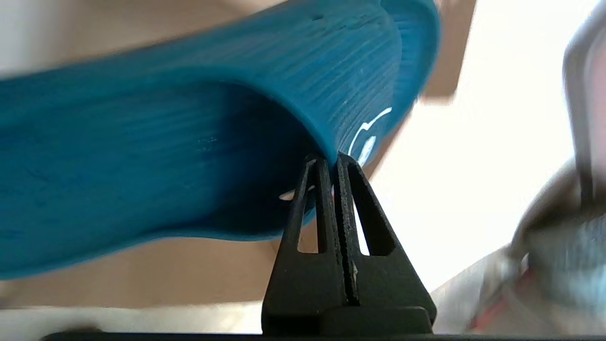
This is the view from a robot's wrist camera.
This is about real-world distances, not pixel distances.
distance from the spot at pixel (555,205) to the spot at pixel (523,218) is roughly 0.125 m
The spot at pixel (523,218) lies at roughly 0.784 m from the camera.
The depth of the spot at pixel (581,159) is 0.730 m.
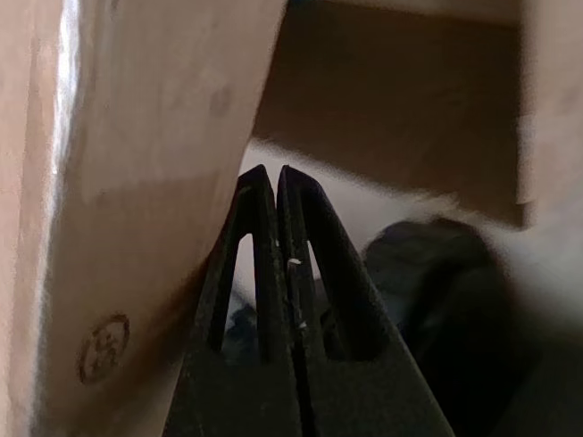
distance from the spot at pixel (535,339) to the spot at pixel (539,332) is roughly 0.012 m
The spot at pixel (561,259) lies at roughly 0.425 m from the camera.
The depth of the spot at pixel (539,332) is 0.510 m.
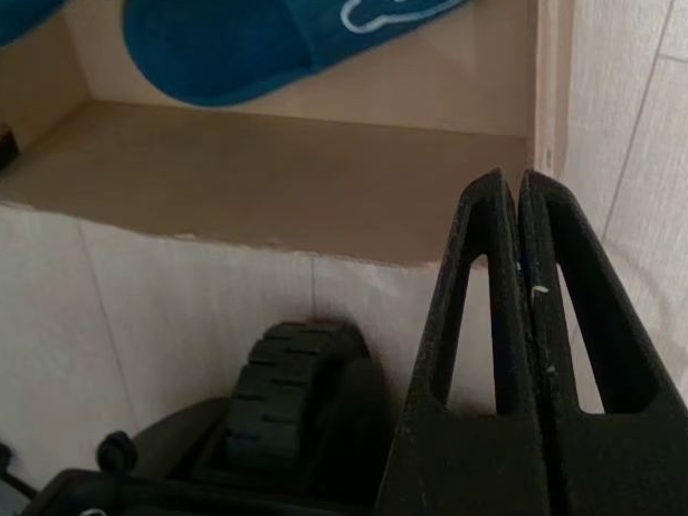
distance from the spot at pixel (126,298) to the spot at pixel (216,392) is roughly 0.124 m
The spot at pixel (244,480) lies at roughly 0.480 m from the camera.
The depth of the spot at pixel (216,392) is 0.718 m.
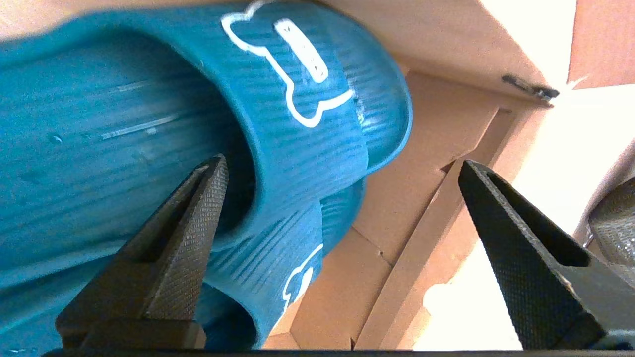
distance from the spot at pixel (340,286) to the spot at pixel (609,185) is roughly 0.741 m
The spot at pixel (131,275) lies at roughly 0.070 m from the camera.
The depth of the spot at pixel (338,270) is 0.280 m.
